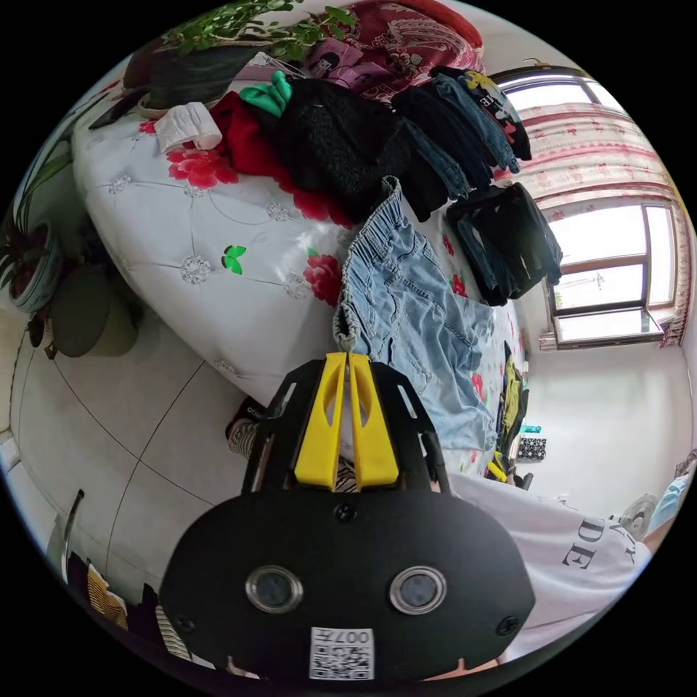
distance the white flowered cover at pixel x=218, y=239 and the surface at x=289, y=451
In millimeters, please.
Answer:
241 millimetres
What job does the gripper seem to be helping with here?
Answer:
It seems to be sorting or folding clothes.
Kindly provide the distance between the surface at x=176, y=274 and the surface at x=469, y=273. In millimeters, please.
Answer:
911 millimetres
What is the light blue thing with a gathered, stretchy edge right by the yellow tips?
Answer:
a piece of denim clothing
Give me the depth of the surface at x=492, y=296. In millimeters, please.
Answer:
760 millimetres
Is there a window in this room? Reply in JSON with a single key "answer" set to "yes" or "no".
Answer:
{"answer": "yes"}
